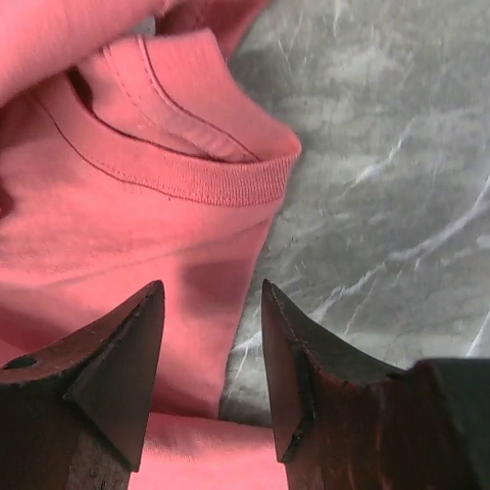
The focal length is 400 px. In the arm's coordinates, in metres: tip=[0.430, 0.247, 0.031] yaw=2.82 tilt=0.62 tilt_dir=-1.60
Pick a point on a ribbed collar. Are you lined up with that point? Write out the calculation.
Ribbed collar: at (186, 174)
Spot straight below the gripper: (217, 282)
Error right in the image ≈ -0.008 m
Error up in the image ≈ 0.044 m
Image right, in the arm's axes = (cos(yaw), sin(yaw)) = (cos(2.82), sin(2.82)) = (-0.949, 0.316)
Image up, in the arm's axes = (-sin(yaw), cos(yaw)) = (-0.316, -0.949)
Move = error right * image right + error up * image up = -0.008 * (-0.949, 0.316) + 0.044 * (-0.316, -0.949) = (-0.006, -0.044) m
New position = tip + move = (0.430, 0.247) + (-0.006, -0.044) = (0.424, 0.203) m
Distance to move = sqrt((-0.006)^2 + (-0.044)^2) = 0.044 m
Lined up (within 0.02 m)? 0.044 >= 0.02, so no
